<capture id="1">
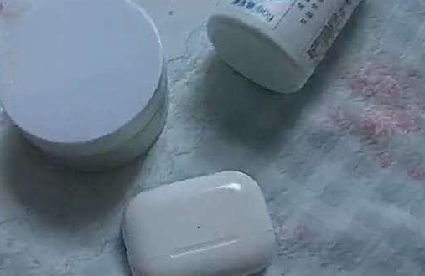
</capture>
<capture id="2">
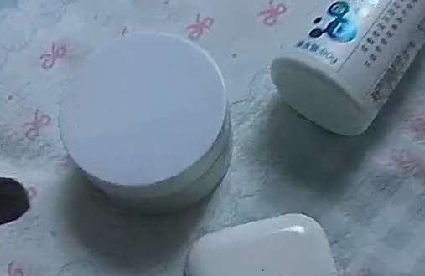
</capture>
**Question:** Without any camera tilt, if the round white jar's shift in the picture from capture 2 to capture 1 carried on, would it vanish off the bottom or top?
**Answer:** top

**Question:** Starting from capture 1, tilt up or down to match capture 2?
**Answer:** up

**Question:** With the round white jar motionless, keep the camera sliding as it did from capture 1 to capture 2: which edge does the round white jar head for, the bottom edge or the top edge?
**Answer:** the bottom edge

